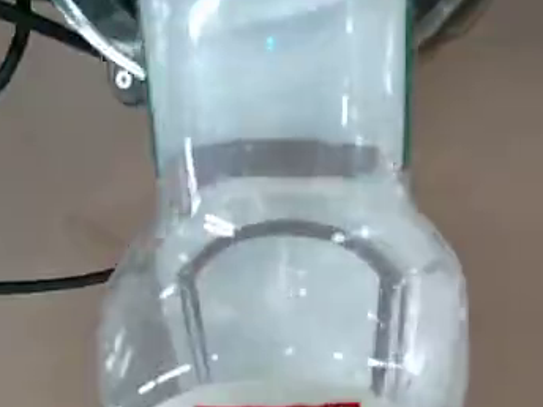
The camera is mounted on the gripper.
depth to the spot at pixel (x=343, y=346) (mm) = 99
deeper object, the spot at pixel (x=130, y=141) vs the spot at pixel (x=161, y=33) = spot at pixel (x=130, y=141)
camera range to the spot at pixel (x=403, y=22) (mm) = 114
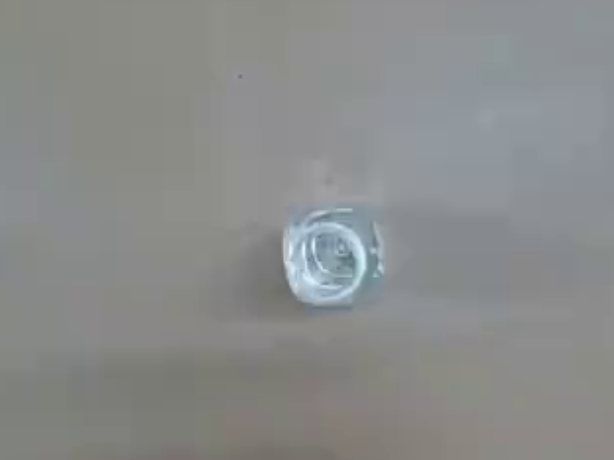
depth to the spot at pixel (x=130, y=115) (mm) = 613
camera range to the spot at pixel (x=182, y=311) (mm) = 610
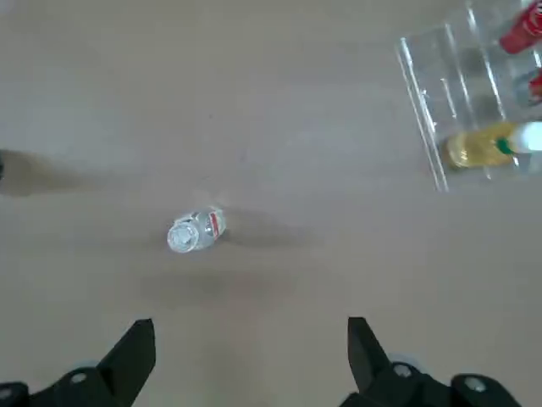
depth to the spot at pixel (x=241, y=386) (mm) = 670
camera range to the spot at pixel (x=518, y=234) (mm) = 616
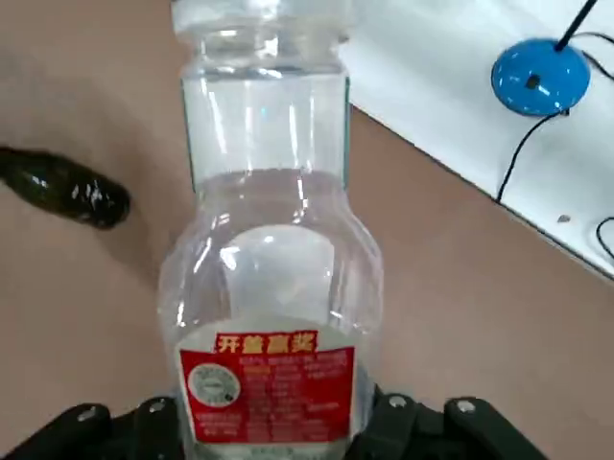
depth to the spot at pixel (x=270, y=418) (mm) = 103
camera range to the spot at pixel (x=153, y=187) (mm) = 644
